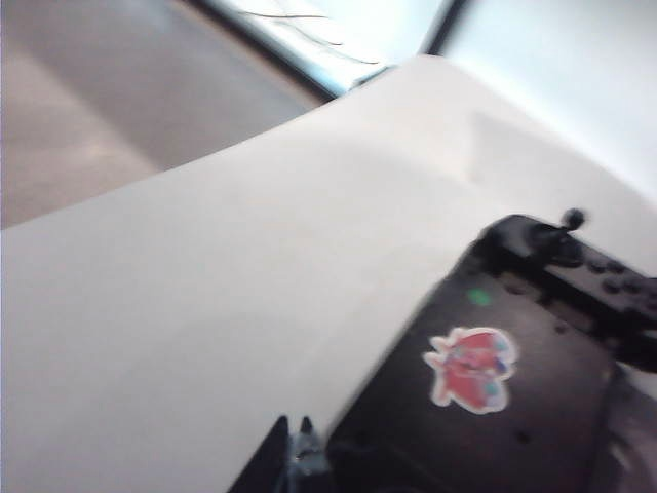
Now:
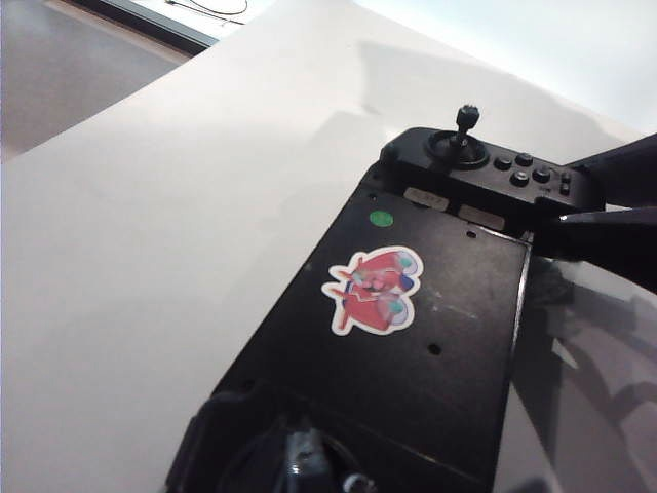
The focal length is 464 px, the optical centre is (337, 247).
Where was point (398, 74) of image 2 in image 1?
[502, 150]
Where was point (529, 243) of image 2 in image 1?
[612, 350]
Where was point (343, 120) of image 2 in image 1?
[447, 187]
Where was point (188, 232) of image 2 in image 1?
[306, 265]
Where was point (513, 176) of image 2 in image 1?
[605, 281]
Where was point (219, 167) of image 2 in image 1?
[337, 211]
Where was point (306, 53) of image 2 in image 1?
[422, 116]
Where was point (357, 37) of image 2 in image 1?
[469, 108]
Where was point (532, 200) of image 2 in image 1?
[621, 310]
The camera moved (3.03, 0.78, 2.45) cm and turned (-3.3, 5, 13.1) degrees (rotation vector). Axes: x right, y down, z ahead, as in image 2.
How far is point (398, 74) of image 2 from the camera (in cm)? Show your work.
Same point in image 1: (502, 150)
Lens distortion: small
Without the rotation = (502, 150) rotated by (3.3, -5, -13.1) degrees = (431, 94)
Parallax in x = 431 − 398 = 33 px
Pixels from centre = 431 − 337 = 94 px
Depth = (focal length × move right − pixels from centre × move ahead) / parallax = (464 × 3.03 − 94 × 2.45) / 33 = (1405.92 − 230.3) / 33 = 1175.62 / 33 = 35.6 cm
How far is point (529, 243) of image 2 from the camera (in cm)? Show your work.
Same point in image 1: (612, 350)
Lens distortion: small
Without the rotation = (612, 350) rotated by (3.3, -5, -13.1) degrees = (571, 262)
Parallax in x = 571 − 529 = 42 px
Pixels from centre = 571 − 337 = 234 px
Depth = (focal length × move right − pixels from centre × move ahead) / parallax = (464 × 3.03 − 234 × 2.45) / 42 = (1405.92 − 573.3) / 42 = 832.62 / 42 = 19.8 cm
